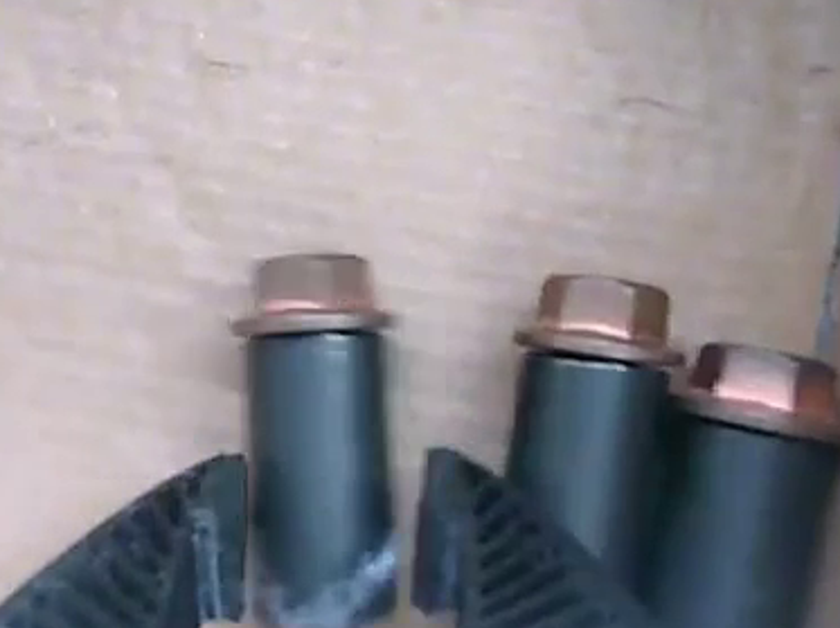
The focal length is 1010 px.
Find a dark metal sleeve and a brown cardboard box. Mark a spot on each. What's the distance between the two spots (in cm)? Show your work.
Dark metal sleeve: pixel (316, 383), depth ≈ 13.5 cm
Brown cardboard box: pixel (30, 41), depth ≈ 15.9 cm
Gap across the image ≈ 6.9 cm
Depth gap = 15.9 - 13.5 = 2.4 cm
Total distance = sqrt(gap across the image^2 + depth gap^2) = sqrt(6.9^2 + 2.4^2) = 7.3 cm
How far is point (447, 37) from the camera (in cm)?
15.2
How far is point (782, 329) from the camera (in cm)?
14.5
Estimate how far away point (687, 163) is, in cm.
14.7
